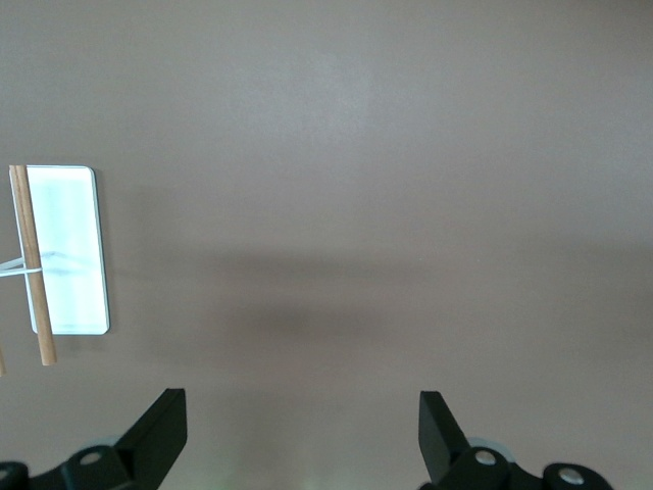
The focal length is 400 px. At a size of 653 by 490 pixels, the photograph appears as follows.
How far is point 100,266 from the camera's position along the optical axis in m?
0.55

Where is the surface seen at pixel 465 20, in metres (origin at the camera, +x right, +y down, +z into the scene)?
(0.171, -0.287, 0.492)

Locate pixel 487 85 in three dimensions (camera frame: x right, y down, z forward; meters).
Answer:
(0.205, -0.214, 0.511)

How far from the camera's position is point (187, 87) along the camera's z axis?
1.647ft

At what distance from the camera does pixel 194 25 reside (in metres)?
0.48

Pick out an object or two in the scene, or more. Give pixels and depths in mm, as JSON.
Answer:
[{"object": "rack", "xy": [35, 267], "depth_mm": 447}]

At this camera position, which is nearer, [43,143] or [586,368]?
[43,143]

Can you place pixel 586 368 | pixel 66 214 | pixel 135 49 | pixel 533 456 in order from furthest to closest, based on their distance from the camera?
pixel 533 456 → pixel 586 368 → pixel 66 214 → pixel 135 49

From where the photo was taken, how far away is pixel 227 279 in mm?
567

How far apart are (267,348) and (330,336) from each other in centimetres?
9.6

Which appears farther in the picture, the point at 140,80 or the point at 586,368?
the point at 586,368

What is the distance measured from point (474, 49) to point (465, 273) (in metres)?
0.30

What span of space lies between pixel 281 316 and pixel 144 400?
258mm

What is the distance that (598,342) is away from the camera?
0.61 metres

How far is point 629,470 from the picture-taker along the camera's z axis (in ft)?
2.20

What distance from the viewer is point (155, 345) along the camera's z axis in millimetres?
589

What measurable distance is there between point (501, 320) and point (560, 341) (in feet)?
0.34

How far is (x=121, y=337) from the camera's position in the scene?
58.4cm
